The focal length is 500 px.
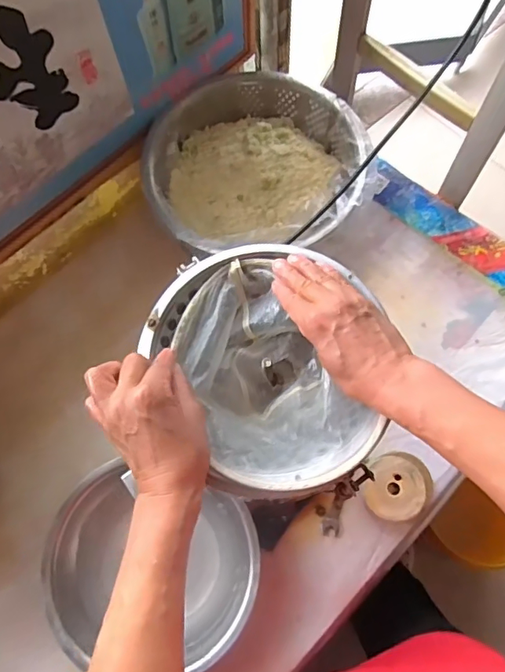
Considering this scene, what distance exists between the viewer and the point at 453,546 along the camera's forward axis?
962 millimetres

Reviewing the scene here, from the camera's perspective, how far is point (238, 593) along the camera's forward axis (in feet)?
2.378

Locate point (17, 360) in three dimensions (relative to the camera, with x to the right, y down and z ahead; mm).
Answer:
(-435, 46, 916)

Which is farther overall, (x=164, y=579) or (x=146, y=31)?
(x=146, y=31)

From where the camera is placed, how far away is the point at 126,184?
41.09 inches

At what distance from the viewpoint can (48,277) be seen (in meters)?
1.044

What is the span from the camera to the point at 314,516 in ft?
2.634

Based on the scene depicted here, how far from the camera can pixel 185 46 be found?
909mm

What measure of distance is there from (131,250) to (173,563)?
693mm

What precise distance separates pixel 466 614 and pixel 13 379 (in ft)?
3.584

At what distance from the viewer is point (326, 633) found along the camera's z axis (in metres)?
0.760

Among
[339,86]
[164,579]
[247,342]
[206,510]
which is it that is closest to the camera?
[164,579]

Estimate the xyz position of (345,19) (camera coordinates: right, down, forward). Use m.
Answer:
(0.170, -0.577, 0.923)

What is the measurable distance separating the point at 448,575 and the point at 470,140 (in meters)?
0.945

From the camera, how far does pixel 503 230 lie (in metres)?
1.785

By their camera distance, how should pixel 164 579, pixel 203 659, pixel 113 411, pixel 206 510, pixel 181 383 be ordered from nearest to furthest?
1. pixel 164 579
2. pixel 113 411
3. pixel 181 383
4. pixel 203 659
5. pixel 206 510

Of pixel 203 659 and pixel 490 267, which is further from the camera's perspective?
pixel 490 267

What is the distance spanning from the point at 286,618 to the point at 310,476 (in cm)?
46.4

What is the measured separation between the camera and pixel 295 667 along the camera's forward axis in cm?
73.3

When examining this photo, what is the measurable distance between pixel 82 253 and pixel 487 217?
4.828 feet

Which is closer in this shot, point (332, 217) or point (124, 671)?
point (124, 671)

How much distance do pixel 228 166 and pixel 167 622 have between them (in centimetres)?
79.0

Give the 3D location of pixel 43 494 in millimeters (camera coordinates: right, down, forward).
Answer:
(-370, 282, 870)
